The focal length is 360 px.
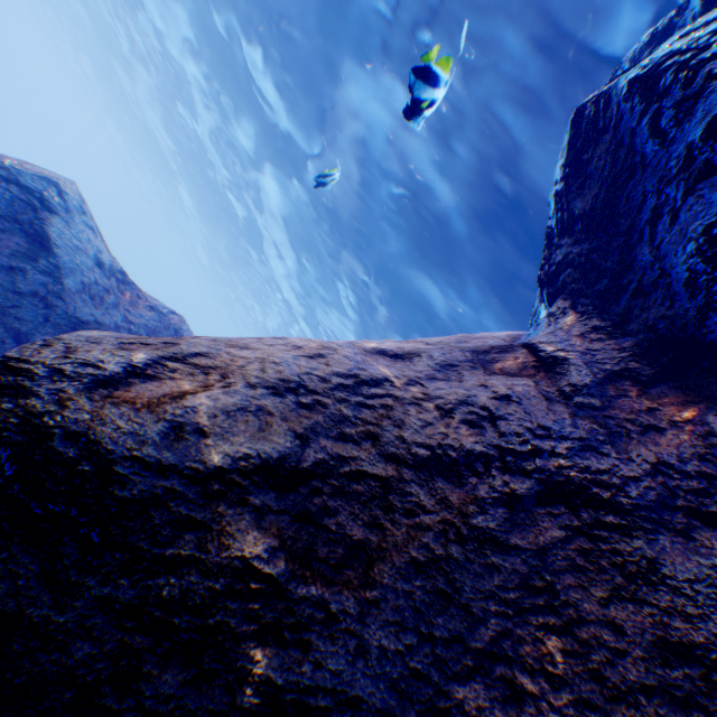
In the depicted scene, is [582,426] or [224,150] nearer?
[582,426]

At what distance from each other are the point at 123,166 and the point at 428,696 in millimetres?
74497

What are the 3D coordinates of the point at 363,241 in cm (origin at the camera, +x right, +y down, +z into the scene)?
(19, -447, 1370)

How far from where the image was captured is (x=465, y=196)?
8922mm

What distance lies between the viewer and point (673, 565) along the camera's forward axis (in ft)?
5.06

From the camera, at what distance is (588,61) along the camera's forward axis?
18.7 ft

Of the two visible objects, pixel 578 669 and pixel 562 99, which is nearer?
pixel 578 669

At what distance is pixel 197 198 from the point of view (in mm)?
30562

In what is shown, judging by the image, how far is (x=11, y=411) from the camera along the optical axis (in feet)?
4.43

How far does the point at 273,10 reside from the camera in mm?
10734

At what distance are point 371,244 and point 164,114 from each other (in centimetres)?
2240

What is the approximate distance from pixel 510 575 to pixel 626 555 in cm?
52

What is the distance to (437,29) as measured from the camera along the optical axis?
7.27 meters

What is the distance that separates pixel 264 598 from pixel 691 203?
2874 mm

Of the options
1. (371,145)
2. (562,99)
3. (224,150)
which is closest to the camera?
(562,99)

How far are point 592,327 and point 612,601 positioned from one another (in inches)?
72.1

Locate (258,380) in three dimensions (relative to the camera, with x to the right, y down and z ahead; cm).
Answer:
(-51, 11, 182)

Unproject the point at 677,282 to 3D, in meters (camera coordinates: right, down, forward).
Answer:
(1.88, -0.44, 2.11)

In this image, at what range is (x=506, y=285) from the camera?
940 cm

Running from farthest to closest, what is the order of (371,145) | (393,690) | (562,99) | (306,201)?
(306,201) > (371,145) > (562,99) > (393,690)

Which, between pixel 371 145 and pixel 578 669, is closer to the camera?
pixel 578 669

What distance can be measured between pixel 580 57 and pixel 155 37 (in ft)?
75.4

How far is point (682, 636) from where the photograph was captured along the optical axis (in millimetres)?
1410
